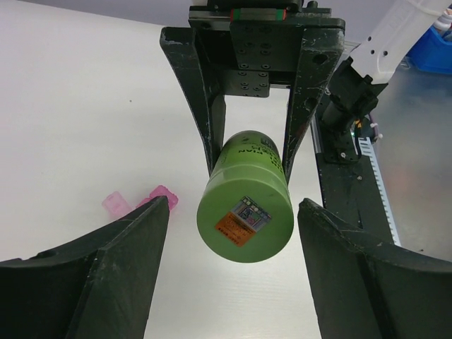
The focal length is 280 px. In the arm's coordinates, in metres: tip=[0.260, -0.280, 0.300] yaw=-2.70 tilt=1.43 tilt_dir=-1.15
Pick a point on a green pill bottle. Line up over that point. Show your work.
Green pill bottle: at (245, 213)
Going straight down, the gripper lands at: (231, 205)
Error right in the image ≈ 0.006 m
Error up in the image ≈ -0.008 m
Image right, in the arm's axes = (cos(yaw), sin(yaw)) = (cos(-2.70), sin(-2.70)) = (-0.904, -0.427)
Image up, in the arm's axes = (-sin(yaw), cos(yaw)) = (0.427, -0.904)
Move = error right × image right + error up × image up = 0.006 × (-0.904, -0.427) + (-0.008) × (0.427, -0.904) = (-0.009, 0.005) m
Goal = tip + move = (0.260, -0.280) + (-0.009, 0.005) = (0.251, -0.275) m
Length of the move = √((-0.009)² + 0.005²) = 0.010 m
Lined up before moving (within 0.02 m)? 0.010 < 0.02, so yes
